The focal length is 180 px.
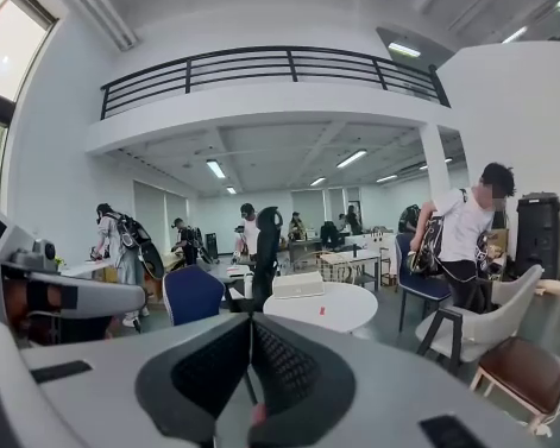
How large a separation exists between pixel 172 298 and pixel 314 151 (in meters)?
3.843

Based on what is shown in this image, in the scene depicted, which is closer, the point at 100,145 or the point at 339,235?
the point at 100,145

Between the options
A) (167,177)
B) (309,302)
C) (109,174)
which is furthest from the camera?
(167,177)

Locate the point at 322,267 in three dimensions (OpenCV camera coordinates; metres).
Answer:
(0.589, 0.595, 2.407)

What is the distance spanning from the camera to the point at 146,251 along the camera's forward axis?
1.665m

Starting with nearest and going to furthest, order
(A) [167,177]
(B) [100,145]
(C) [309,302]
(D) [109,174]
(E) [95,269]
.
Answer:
1. (C) [309,302]
2. (E) [95,269]
3. (B) [100,145]
4. (D) [109,174]
5. (A) [167,177]

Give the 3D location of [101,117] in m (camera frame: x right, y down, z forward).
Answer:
(-2.788, -1.773, 1.791)

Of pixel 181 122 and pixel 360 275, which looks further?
pixel 360 275

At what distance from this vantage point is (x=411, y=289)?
1.191m

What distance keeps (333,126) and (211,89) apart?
6.376 feet

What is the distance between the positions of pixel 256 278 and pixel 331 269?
1.234 metres

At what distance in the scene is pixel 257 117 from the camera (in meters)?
2.036

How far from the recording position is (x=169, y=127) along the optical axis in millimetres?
1845

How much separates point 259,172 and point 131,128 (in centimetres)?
333.4

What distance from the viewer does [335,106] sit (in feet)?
6.822

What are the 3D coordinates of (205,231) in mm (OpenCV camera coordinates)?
(-2146, 203, 4860)

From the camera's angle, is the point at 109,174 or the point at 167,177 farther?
the point at 167,177

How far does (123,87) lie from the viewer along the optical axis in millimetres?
1813

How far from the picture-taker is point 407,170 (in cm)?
484.2

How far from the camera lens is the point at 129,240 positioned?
1528 mm

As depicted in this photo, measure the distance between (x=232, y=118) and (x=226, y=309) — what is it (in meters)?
2.101

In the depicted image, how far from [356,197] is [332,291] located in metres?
4.975

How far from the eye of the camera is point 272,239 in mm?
1371
